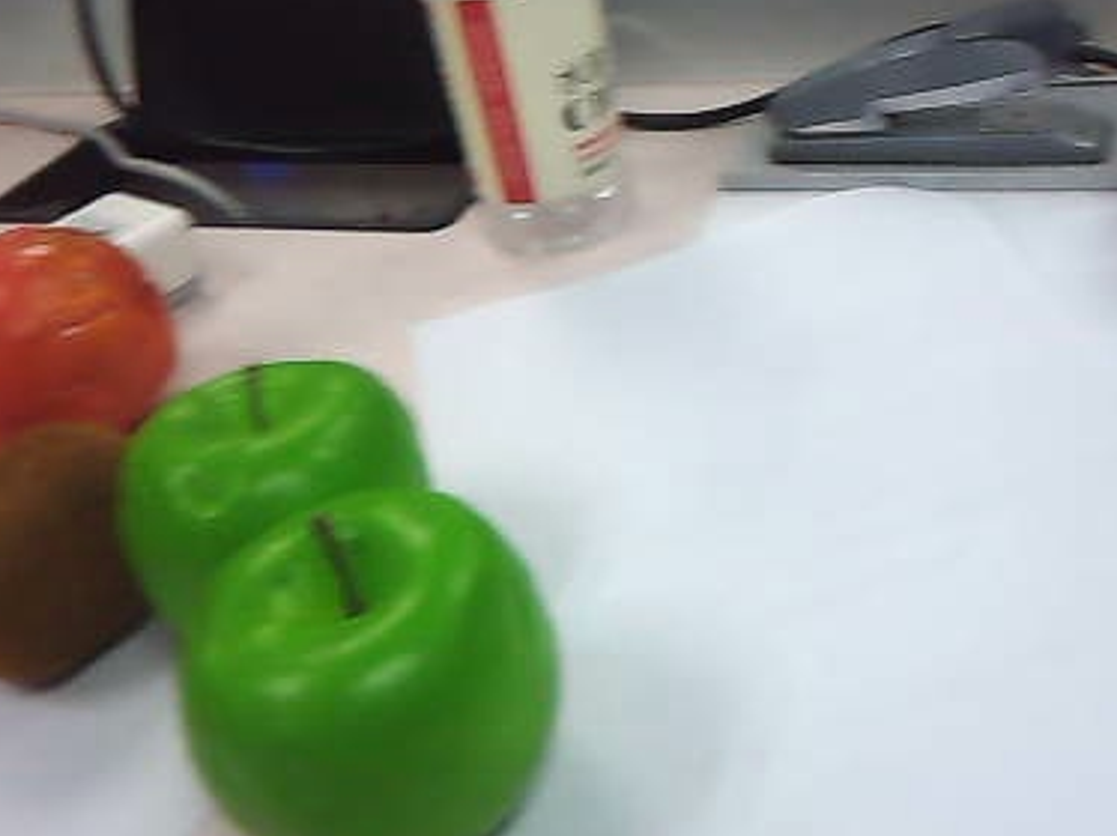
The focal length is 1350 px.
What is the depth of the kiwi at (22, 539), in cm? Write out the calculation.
True span: about 6.7 cm
Opposite edges: (8, 439), (43, 684)
Apparent span = sqrt((43 - 8)^2 + (684 - 439)^2) = 247 px
Depth = focal length * true span / apparent span = 1350 * 6.7 / 247 = 36.6 cm
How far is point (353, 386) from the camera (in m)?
0.357
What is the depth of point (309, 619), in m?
0.280
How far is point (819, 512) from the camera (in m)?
0.384
